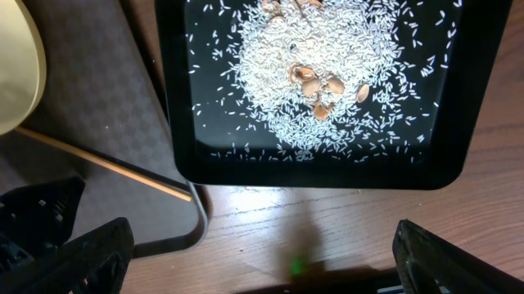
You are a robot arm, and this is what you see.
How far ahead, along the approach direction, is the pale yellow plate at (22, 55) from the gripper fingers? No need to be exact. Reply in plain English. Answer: Only counting the approach direction, the pale yellow plate at (22, 55) is forward of the fingertip plane by 0.21 meters.
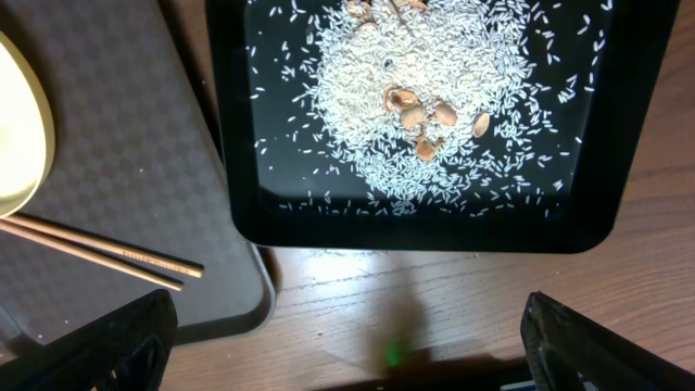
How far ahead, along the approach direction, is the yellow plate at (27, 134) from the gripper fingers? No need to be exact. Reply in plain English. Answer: Only counting the approach direction, the yellow plate at (27, 134) is forward of the fingertip plane by 0.21 meters.
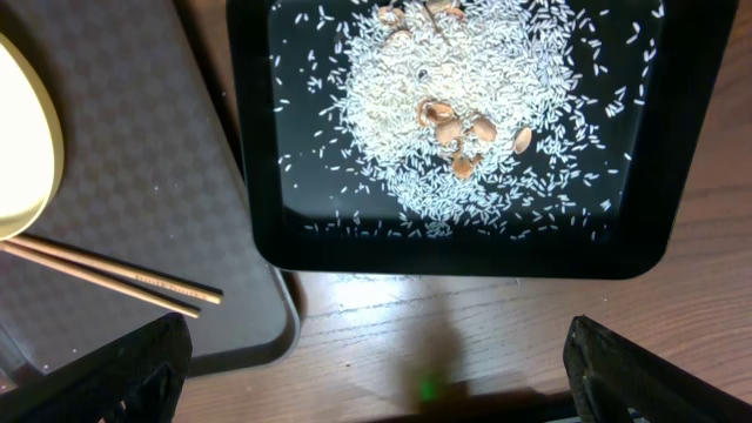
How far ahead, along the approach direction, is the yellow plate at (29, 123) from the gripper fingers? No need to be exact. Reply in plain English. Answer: Only counting the approach direction, the yellow plate at (29, 123) is forward of the fingertip plane by 0.21 meters.
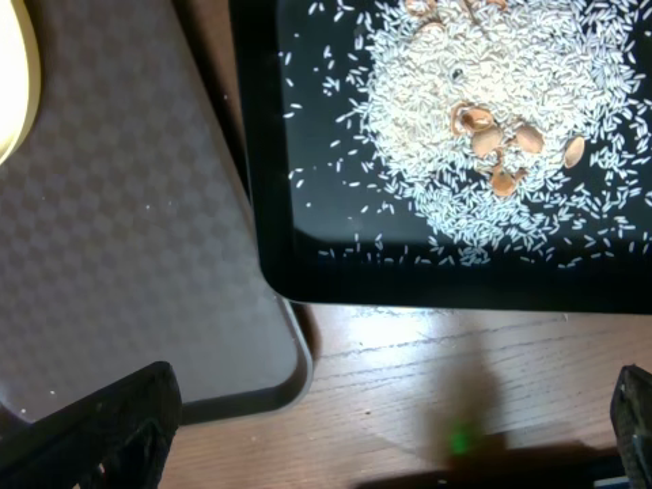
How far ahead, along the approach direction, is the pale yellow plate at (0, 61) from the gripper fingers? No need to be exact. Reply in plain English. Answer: Only counting the approach direction, the pale yellow plate at (0, 61) is forward of the fingertip plane by 0.21 meters.
